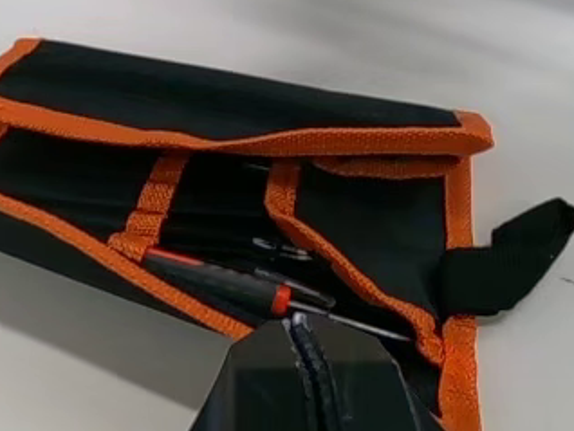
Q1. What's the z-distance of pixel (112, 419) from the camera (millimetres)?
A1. Maybe 161 millimetres.

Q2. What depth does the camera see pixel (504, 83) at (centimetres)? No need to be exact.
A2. 28 centimetres or so.

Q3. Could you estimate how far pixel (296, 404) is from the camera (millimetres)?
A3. I'd estimate 70 millimetres.

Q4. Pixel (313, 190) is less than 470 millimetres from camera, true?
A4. yes

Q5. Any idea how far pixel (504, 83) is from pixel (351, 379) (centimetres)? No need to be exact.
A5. roughly 23 centimetres

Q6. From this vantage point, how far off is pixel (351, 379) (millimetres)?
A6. 74 millimetres or so.

